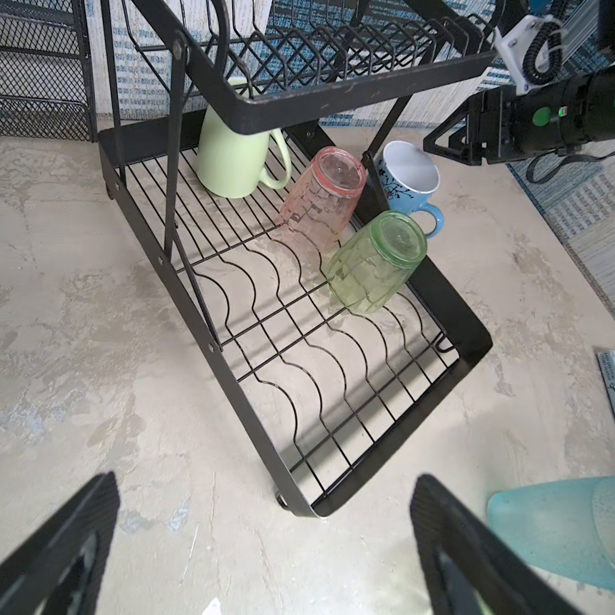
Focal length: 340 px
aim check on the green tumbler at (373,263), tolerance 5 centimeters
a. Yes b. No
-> b.
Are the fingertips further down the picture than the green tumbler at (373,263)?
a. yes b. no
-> a.
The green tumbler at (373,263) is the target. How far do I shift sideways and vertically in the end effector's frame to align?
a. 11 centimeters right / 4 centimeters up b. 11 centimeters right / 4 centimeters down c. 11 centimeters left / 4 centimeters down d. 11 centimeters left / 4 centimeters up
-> b.
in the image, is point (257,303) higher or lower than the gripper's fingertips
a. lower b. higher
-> b.
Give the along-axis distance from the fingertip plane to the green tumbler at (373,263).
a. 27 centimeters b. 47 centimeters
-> a.
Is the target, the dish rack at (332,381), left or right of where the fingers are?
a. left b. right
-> b.
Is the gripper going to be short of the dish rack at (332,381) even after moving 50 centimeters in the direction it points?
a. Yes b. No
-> b.
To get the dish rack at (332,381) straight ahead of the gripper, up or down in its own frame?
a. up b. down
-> b.
